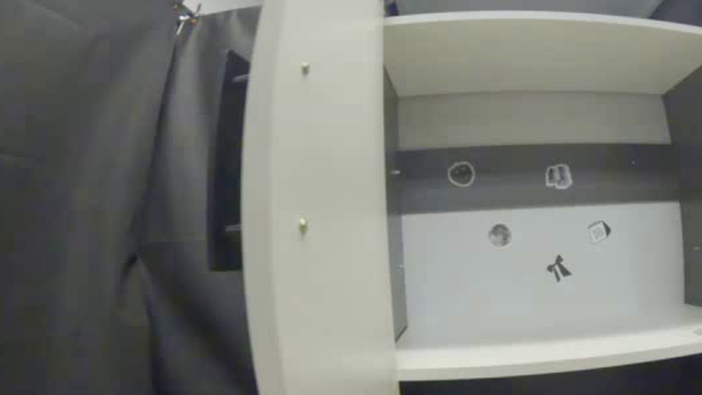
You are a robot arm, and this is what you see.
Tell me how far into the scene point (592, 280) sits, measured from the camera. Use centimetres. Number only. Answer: 62.8
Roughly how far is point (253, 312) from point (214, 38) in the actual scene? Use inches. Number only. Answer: 49.3
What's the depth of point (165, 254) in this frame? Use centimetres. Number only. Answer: 97.5
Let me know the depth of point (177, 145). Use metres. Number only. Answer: 1.069
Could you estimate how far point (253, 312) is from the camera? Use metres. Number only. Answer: 0.186
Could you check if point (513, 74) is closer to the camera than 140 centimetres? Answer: yes
